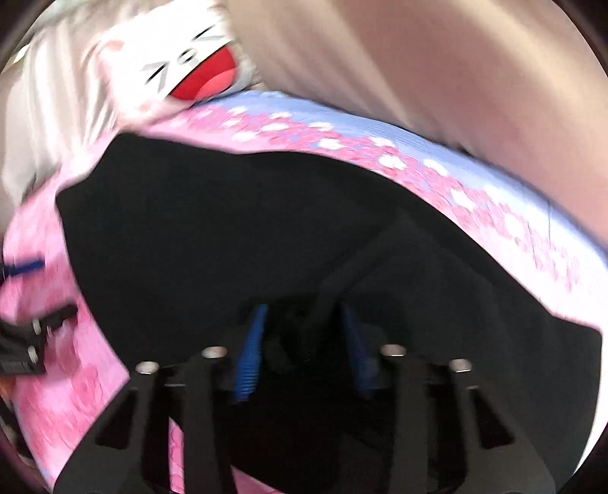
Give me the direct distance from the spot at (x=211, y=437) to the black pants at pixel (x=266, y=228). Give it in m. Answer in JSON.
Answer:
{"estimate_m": 0.138}
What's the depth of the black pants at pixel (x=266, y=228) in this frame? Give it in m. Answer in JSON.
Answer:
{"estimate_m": 0.164}
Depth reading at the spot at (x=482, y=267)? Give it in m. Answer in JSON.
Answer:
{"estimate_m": 0.141}
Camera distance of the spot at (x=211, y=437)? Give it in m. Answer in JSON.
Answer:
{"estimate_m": 0.041}
